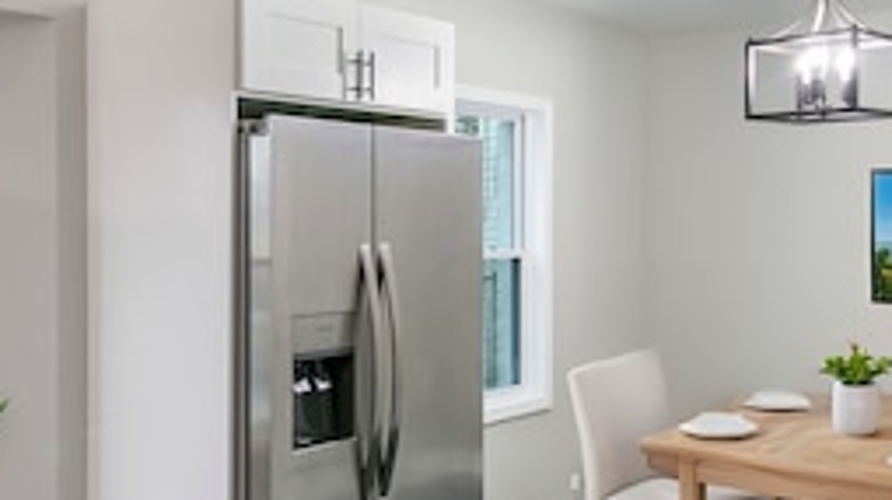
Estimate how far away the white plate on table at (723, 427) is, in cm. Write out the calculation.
Edge pixels: (677, 426), (759, 426)
Real size: about 29.7 cm
Size in pixels = 759 - 677 = 82 px
Focal length: about 1150 px
Distance from the camera = focal length * real size / size in pixels = 1150 * 29.7 / 82 = 416.5 cm
